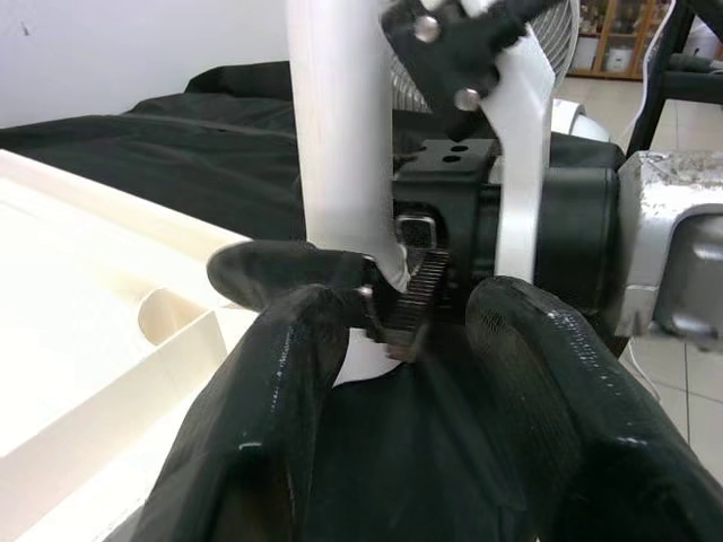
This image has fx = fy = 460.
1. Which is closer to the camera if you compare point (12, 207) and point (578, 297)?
Point (578, 297) is closest.
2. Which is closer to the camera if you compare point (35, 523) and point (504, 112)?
Point (504, 112) is closest.
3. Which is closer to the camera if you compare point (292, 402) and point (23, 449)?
Point (292, 402) is closest.
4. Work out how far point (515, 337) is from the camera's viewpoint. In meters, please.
0.078 m, roughly.
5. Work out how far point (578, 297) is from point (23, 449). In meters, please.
Just about 0.178 m.
